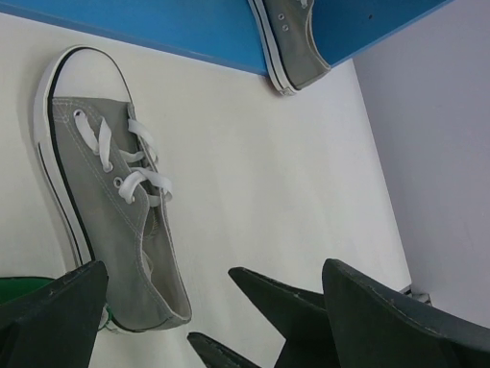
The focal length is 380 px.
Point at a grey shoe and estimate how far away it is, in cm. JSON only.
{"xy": [95, 149], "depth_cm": 29.5}
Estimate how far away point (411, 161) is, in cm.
80.0
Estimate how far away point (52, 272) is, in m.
0.300
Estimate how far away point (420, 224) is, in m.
0.803
